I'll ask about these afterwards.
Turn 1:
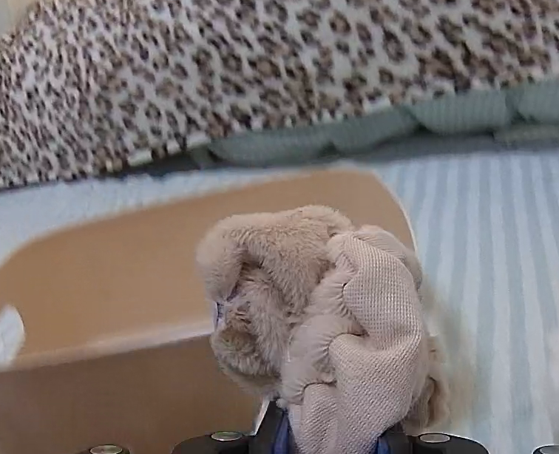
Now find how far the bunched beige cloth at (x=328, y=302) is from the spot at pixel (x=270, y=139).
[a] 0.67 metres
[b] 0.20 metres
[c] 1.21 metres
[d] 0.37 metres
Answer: a
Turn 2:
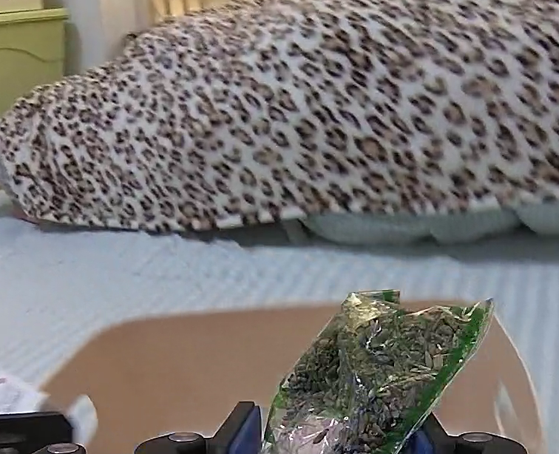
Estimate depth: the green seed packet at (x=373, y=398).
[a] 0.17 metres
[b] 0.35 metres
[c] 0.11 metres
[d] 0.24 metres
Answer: c
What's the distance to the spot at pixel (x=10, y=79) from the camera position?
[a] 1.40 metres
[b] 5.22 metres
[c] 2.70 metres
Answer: a
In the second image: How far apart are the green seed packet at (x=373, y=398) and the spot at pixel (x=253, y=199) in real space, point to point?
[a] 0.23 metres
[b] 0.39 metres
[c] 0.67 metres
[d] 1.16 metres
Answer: c
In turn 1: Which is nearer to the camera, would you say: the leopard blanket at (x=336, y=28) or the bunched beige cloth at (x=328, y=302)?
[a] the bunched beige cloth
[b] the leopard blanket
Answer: a
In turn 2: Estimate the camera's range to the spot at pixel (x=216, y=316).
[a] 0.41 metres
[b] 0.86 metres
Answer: a
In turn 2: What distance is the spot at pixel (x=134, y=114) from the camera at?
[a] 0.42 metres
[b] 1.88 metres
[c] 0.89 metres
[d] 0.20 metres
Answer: c
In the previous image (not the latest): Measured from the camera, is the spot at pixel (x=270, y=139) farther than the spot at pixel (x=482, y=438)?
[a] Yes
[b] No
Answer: a
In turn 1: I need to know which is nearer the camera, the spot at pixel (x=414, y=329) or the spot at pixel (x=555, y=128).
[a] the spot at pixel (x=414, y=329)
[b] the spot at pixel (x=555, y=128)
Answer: a
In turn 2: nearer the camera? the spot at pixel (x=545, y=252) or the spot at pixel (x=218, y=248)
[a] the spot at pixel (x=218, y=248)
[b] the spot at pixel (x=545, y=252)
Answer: b
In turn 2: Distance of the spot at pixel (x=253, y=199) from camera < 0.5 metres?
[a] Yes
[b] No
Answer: b
